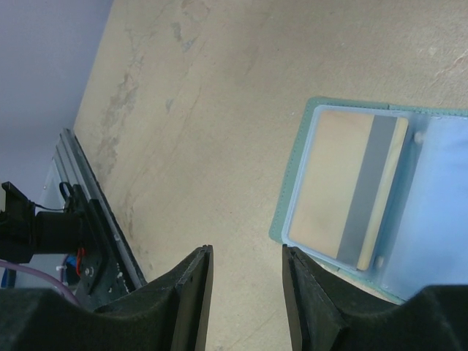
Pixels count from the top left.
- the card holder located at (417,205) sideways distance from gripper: 3 in to the right.
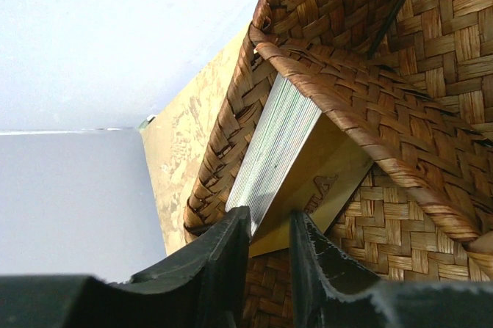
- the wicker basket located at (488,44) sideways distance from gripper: 3 in to the right.
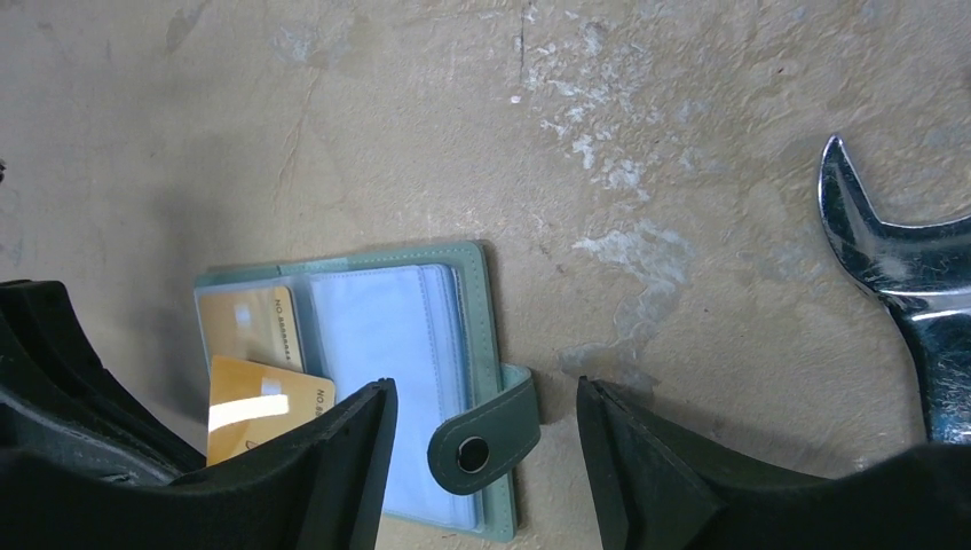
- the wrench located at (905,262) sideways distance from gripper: 4 in to the right.
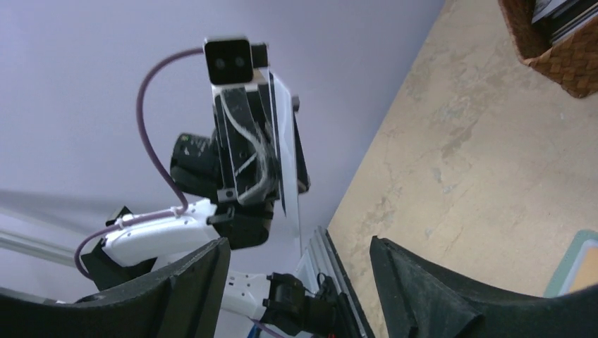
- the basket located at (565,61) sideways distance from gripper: 10 in to the right.
